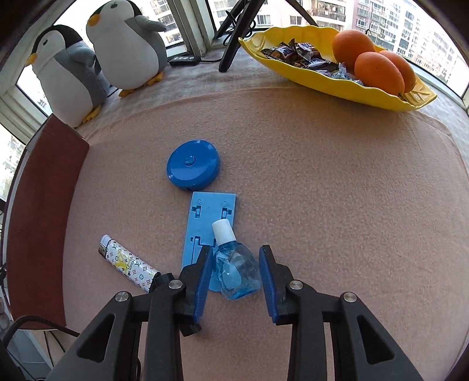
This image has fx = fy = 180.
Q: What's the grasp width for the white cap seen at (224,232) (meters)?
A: 0.013 meters
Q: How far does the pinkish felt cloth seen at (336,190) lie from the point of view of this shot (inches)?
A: 5.3 inches
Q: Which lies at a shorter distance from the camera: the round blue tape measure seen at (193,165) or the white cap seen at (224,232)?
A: The white cap
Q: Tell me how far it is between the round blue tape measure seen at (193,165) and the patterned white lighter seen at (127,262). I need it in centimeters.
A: 10.6 centimeters
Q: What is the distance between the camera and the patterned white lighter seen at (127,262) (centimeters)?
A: 13.5 centimeters
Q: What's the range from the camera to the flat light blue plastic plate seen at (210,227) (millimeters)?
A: 137 millimeters
